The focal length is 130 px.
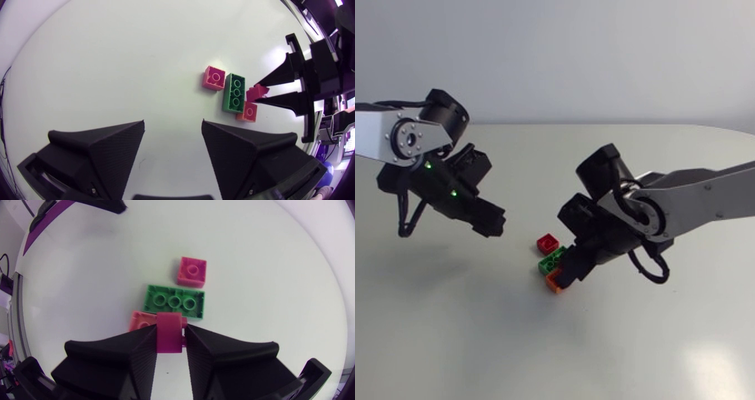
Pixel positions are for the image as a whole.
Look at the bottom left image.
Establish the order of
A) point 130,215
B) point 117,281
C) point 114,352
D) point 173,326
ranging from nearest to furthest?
point 114,352
point 173,326
point 117,281
point 130,215

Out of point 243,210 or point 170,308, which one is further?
point 243,210

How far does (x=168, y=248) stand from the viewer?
183mm

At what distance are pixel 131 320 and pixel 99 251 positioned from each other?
0.452ft

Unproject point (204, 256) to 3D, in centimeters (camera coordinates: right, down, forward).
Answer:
(4.0, -6.4, 18.0)

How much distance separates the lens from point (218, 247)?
0.612 feet

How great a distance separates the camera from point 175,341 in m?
0.111

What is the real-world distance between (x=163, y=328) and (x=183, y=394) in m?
0.091

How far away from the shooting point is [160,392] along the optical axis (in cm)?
12.6

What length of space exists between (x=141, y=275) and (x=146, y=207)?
17.0cm

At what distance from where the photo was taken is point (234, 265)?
17.7 centimetres

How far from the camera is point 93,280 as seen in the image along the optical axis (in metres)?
0.166

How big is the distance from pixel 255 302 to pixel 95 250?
27.3 centimetres

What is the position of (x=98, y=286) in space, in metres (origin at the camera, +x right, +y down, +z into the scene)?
(-0.115, -0.019, 0.163)

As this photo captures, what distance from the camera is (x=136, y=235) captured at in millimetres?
190

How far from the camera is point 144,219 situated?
20.4 cm

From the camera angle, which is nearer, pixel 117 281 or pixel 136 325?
pixel 136 325
